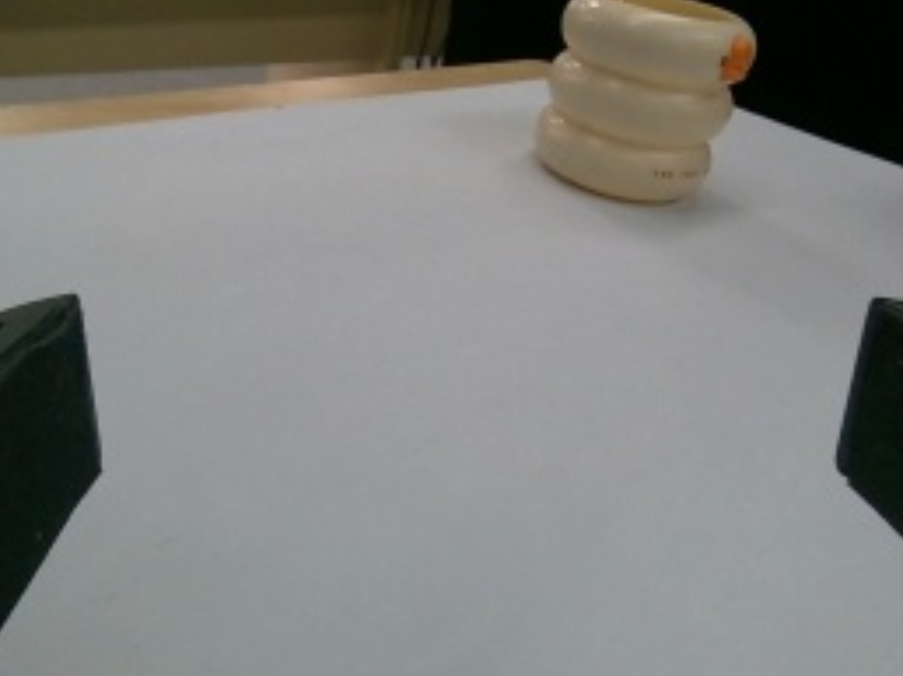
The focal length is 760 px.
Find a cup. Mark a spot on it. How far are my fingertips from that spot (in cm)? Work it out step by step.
Where the fingertips would meet: at (456, 321), depth: about 11.2 cm
Cup: at (659, 54), depth: about 37.9 cm
Ahead = object depth - fingertip depth = 37.9 - 11.2 = 26.7 cm
Right of the fingertips: about 12.6 cm
Down from the fingertips: about -12.9 cm
Straight-line distance = sqrt(ahead^2 + right^2 + down^2) = sqrt(26.7^2 + 12.6^2 + (-12.9)^2) = 32.2 cm
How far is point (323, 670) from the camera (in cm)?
16.4
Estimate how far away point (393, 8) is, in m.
1.95
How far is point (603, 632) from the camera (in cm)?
18.4
